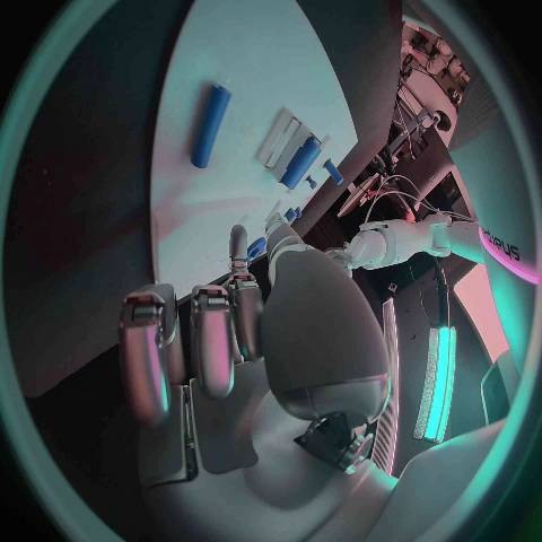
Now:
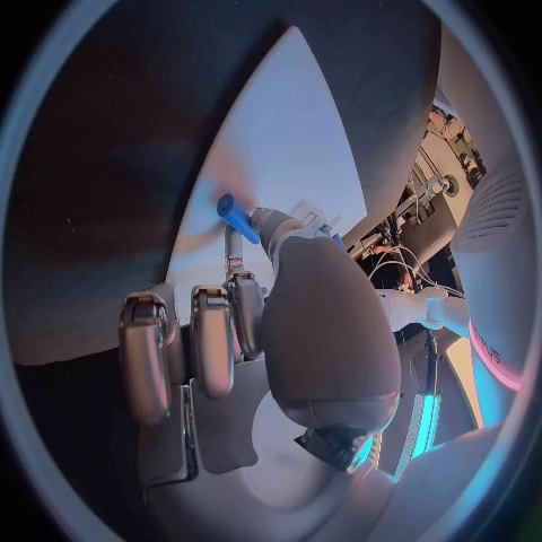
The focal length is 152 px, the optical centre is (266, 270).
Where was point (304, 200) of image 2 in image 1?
[285, 108]
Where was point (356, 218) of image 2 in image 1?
[346, 143]
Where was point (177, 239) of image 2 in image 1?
[153, 166]
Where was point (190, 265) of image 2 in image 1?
[173, 203]
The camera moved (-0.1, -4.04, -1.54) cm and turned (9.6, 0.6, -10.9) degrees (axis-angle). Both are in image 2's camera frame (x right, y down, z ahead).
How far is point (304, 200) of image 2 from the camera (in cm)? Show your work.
Same point in image 1: (285, 108)
Lens distortion: too large to triangulate
Depth by eye ≈ 14.9 cm
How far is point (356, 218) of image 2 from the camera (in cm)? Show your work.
Same point in image 1: (346, 143)
Lens distortion: too large to triangulate
Depth by eye ≈ 29.4 cm
